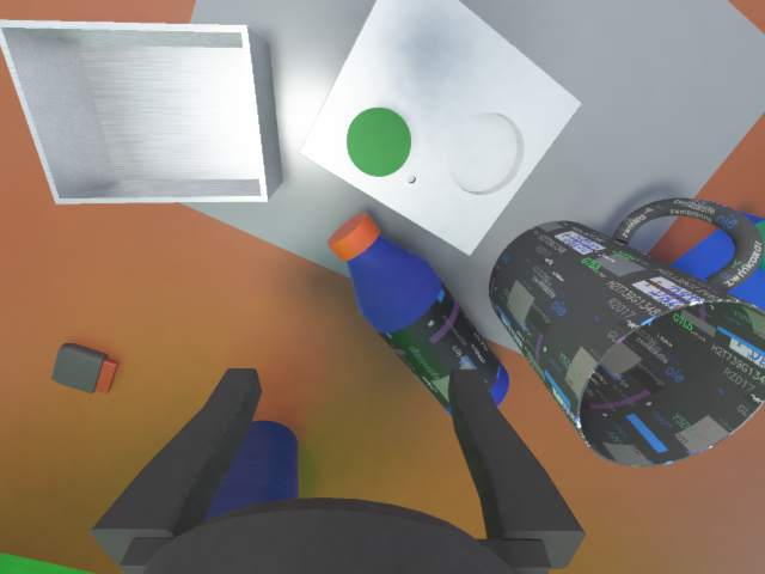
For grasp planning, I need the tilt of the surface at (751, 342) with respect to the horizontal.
90°
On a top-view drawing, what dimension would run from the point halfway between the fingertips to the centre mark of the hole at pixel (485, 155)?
4 inches
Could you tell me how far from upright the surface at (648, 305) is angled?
1°
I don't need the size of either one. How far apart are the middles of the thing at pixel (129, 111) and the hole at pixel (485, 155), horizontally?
6 inches
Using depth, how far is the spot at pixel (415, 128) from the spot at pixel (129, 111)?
6 inches
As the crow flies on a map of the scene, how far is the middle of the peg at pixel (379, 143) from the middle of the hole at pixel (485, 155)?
2 inches
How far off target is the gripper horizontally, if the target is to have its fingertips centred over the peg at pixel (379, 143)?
3 inches
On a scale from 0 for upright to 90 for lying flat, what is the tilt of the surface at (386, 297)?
65°
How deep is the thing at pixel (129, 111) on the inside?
2 inches
